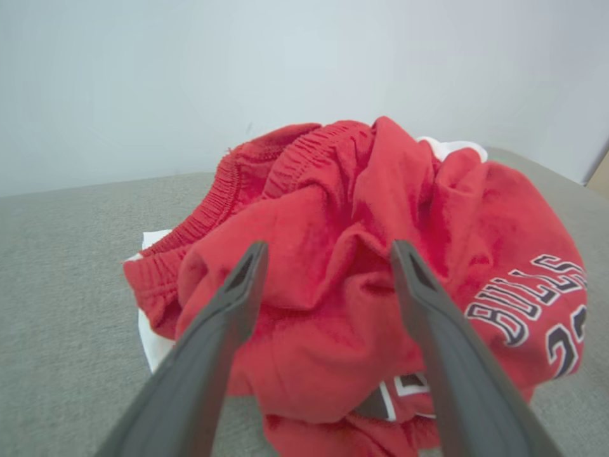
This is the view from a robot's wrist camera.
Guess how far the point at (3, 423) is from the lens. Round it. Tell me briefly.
It's 14cm away.
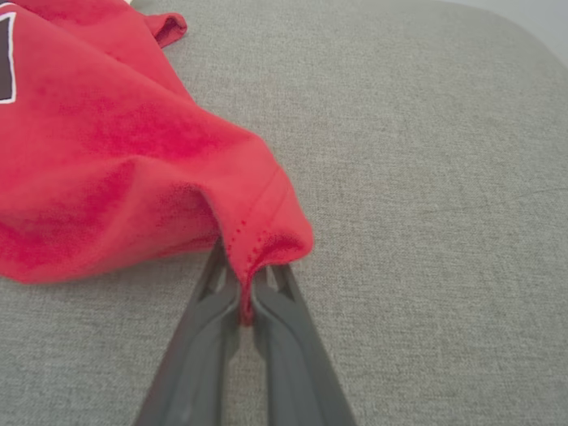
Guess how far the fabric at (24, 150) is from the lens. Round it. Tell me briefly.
It's 16cm away.
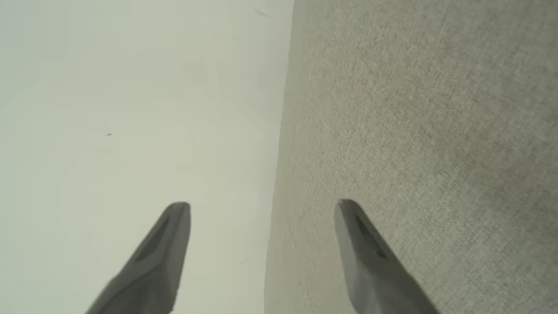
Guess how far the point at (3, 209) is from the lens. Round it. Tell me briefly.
It's 64cm away.
